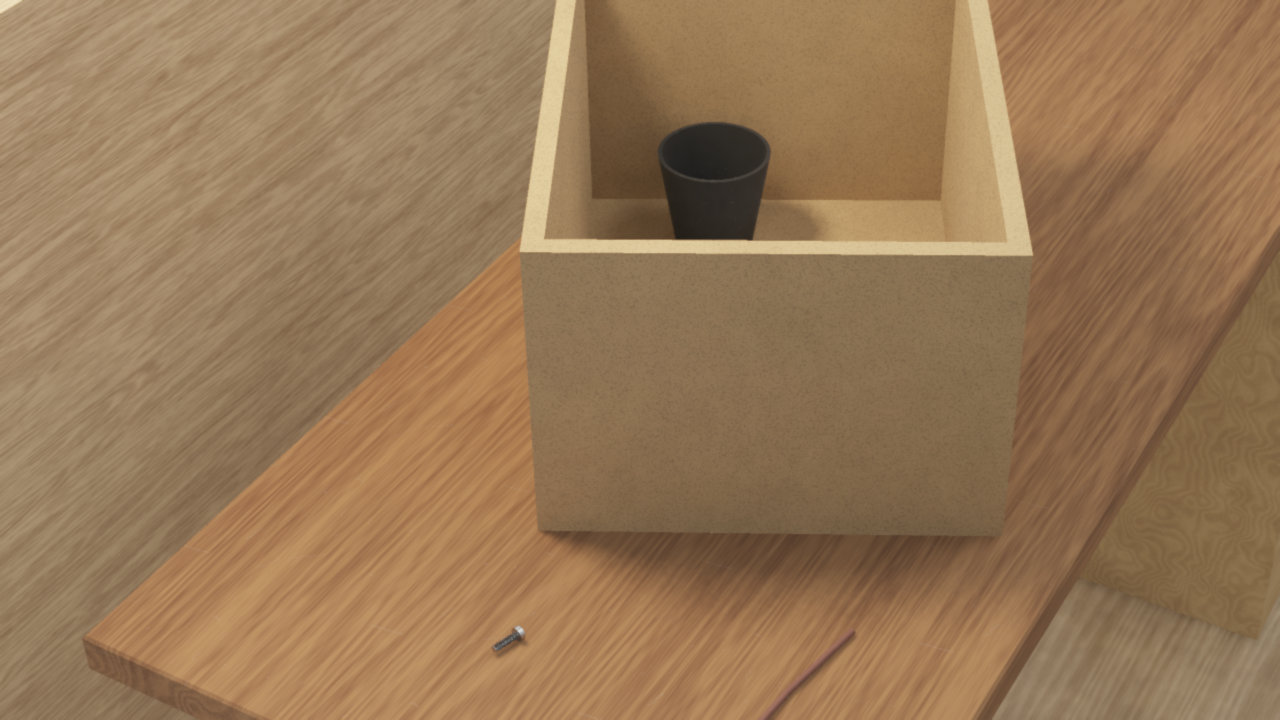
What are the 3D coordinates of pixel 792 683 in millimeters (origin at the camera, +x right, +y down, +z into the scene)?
(91, 193, 1303)

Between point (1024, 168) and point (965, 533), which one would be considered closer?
point (965, 533)

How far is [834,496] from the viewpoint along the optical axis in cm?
139.4

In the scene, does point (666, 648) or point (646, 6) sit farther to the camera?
point (646, 6)

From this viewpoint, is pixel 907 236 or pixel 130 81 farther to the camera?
pixel 907 236

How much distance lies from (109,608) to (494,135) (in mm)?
578

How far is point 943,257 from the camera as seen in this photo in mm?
1278

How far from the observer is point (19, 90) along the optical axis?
1.457 metres

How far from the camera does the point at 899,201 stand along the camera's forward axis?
1.714 m

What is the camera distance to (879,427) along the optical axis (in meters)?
1.358

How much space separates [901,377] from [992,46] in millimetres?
271

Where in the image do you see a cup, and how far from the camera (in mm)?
(714, 161), 1675 mm

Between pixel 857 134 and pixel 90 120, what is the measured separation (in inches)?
22.49

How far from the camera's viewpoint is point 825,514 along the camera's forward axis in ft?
4.604

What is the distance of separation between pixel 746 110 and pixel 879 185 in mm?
124

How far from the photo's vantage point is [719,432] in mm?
1365

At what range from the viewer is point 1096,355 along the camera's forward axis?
61.31 inches

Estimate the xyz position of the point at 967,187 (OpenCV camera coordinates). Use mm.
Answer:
(227, -119, 1514)
